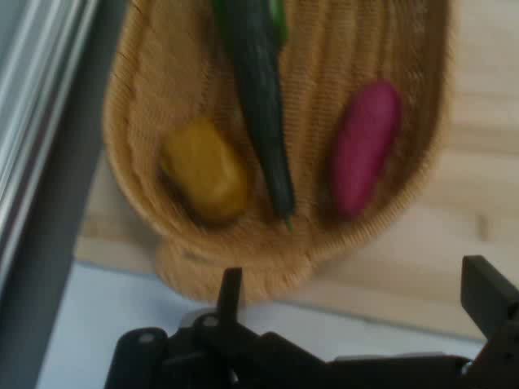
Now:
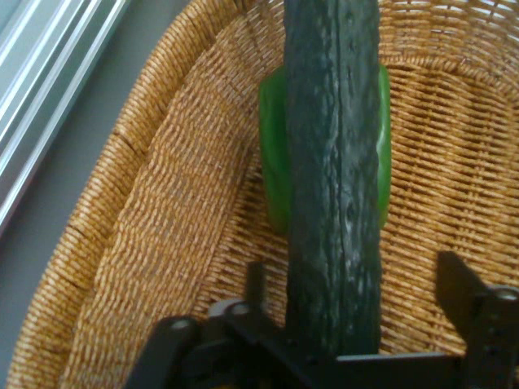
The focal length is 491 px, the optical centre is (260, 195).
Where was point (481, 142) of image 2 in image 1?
out of view
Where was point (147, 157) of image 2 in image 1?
[150, 23]
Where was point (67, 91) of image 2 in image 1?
[84, 26]
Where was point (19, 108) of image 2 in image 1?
[56, 38]
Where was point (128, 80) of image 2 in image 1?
[124, 13]
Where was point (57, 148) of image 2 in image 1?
[84, 66]
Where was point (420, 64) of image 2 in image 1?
out of view
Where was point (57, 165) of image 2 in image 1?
[86, 77]
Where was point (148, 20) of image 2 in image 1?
out of view
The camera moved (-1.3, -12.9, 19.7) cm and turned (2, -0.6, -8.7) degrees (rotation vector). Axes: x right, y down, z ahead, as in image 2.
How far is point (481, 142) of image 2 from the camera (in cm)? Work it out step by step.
In image 1: out of view, so can't triangulate
Depth by eye ≈ 26.9 cm
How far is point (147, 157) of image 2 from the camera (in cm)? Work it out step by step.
In image 1: (150, 23)
Lens distortion: small
With the camera's turn undone = (150, 23) rotated by (-2, 0.6, 8.7) degrees = (182, 28)
Disparity in y = 28 - 157 = -129 px
Pixels from centre = 28 - 195 = -167 px
Depth = (focal length · move down - pixels from centre · move ahead) / disparity = (491 · (-12.9) - (-167) · 19.7) / (-129) = (-6333.9 - (-3289.9)) / (-129) = -3044 / (-129) = 23.6 cm
